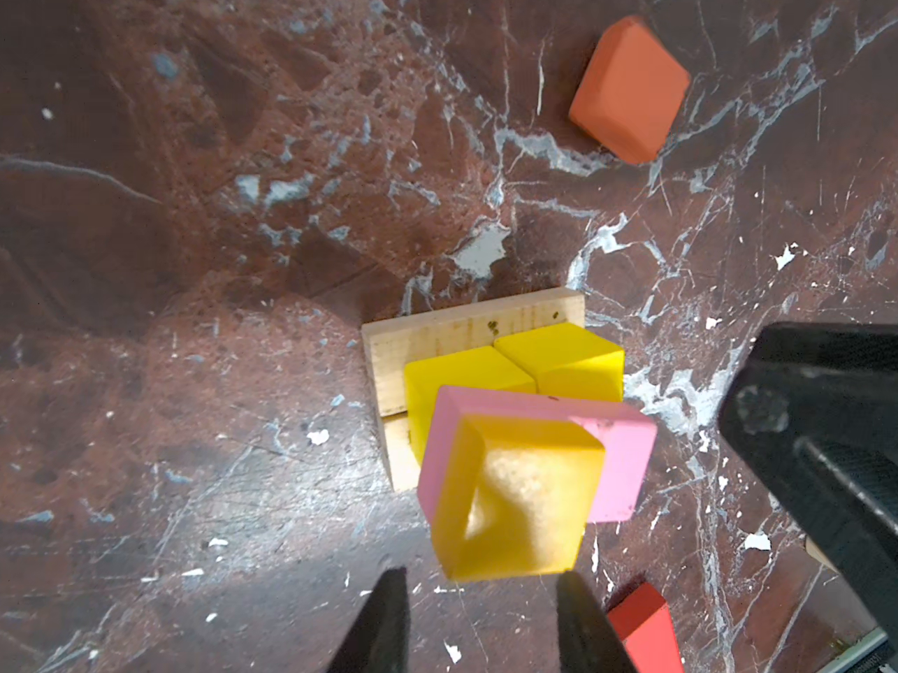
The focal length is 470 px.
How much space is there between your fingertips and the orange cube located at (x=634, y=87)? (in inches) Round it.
Approximately 6 inches

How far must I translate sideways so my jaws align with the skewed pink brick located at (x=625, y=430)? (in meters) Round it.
0.04 meters to the right

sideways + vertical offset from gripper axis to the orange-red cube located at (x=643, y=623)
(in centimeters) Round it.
8 centimeters to the right, 13 centimeters down

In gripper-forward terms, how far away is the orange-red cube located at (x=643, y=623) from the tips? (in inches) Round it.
Approximately 3 inches

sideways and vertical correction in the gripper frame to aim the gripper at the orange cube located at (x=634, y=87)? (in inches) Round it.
2 inches to the right, 3 inches up

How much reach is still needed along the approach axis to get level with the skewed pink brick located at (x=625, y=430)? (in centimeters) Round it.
Approximately 4 centimeters

